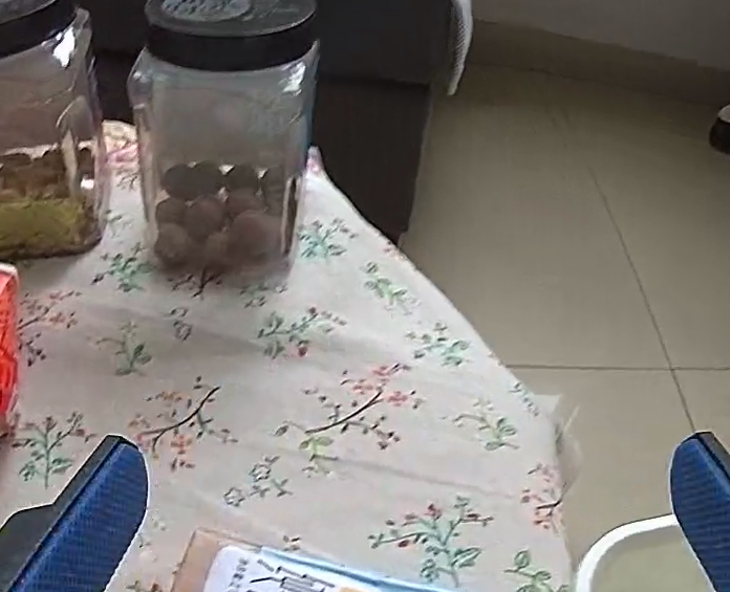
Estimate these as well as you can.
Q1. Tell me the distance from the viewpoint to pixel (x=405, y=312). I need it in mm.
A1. Around 403mm.

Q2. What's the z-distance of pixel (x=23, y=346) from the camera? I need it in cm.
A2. Around 33.1cm.

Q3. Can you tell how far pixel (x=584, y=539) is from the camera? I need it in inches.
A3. Around 22.0in.

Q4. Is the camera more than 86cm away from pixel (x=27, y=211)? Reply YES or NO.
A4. NO.

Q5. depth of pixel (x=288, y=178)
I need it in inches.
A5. Around 13.9in.

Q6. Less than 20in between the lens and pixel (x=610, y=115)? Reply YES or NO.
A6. NO.

